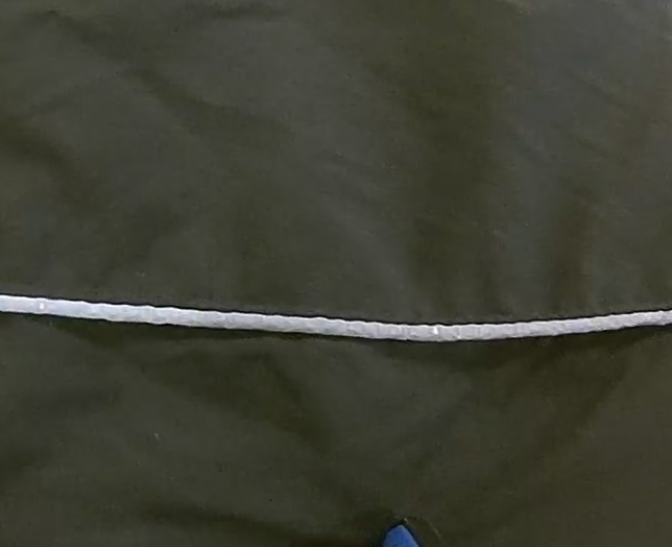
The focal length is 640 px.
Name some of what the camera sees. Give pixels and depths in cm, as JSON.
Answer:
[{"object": "black hooded jacket", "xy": [141, 153], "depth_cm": 10.9}]

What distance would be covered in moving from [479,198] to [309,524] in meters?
0.071

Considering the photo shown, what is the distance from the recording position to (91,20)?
111 mm

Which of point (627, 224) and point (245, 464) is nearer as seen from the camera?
point (245, 464)

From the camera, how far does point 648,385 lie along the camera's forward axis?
0.130 m

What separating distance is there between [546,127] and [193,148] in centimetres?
7.9

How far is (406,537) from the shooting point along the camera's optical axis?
10.1cm

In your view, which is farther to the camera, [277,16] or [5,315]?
[277,16]

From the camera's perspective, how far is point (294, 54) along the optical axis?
0.124 m

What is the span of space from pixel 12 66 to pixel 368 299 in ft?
0.258

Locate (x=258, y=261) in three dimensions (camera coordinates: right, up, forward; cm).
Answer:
(-1.3, 0.2, 11.1)

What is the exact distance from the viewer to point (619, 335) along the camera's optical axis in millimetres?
132

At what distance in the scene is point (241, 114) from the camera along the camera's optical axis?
0.117 meters

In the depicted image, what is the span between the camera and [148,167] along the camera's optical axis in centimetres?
10.9

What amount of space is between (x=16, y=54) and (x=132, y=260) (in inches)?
1.83

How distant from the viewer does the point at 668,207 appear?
143 mm

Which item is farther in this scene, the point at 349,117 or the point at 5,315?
the point at 349,117

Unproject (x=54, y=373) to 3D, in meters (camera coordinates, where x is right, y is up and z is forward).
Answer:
(-0.045, -0.016, 0.095)
